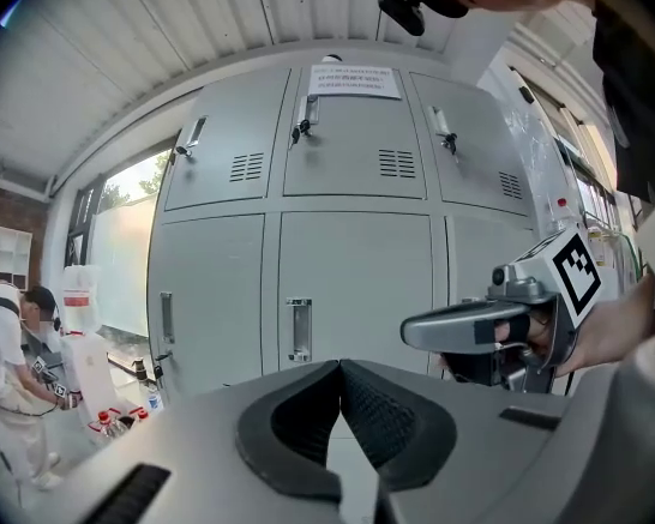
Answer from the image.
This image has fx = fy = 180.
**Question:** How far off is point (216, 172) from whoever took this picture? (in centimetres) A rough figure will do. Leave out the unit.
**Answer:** 33

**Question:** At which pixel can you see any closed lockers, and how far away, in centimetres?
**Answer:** (355, 271), 29 cm

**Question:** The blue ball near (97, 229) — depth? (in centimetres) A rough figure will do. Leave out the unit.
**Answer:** No blue ball in this image.

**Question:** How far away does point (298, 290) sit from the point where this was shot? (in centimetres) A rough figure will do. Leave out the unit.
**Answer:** 29

